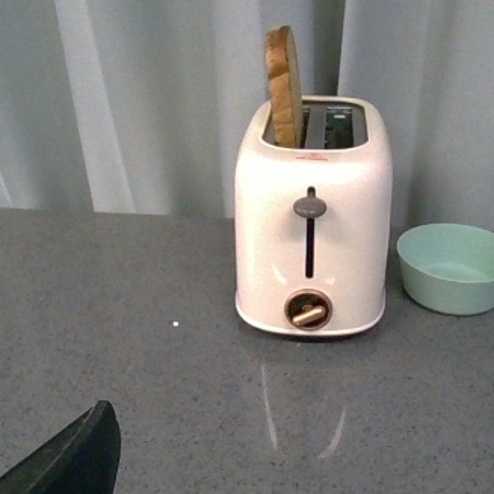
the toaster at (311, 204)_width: 4.9 in
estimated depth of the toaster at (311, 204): 17.2 in
